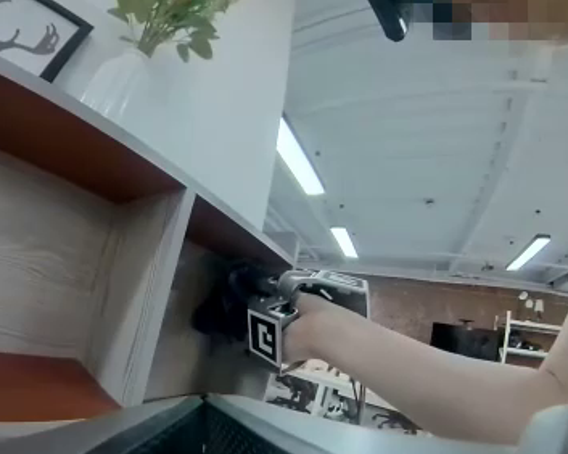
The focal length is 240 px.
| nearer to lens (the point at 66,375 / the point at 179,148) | The point at 66,375 |
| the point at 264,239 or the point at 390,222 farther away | The point at 390,222 |
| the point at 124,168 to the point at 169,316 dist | 24.2 cm |
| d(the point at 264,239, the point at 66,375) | 28.8 cm |
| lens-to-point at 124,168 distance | 17.8 cm |
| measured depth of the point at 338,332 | 22.6 cm |
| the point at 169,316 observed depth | 32.1 cm |
